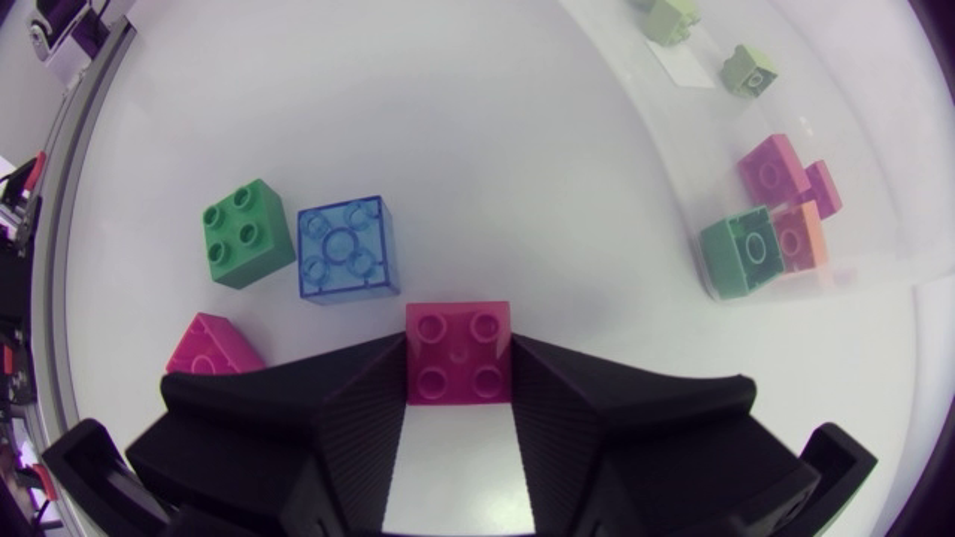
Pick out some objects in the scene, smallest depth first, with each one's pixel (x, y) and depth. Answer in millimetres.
- green toy block: [742, 252], 100 mm
- translucent blue toy block: [345, 249], 106 mm
- green toy block: [246, 234], 108 mm
- green toy block: [669, 23], 145 mm

